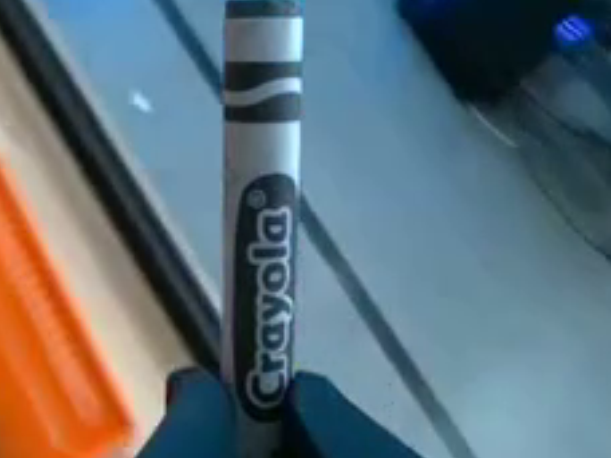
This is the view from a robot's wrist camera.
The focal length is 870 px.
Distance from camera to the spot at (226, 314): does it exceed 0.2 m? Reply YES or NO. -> NO.
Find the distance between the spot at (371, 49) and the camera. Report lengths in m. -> 2.87 m.
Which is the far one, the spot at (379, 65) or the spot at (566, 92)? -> The spot at (566, 92).
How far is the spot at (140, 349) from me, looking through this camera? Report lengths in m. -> 0.46 m.
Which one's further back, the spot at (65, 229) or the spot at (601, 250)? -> The spot at (601, 250).
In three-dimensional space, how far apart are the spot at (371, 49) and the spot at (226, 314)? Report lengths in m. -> 2.84 m.
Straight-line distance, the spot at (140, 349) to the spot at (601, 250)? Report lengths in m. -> 2.86 m.
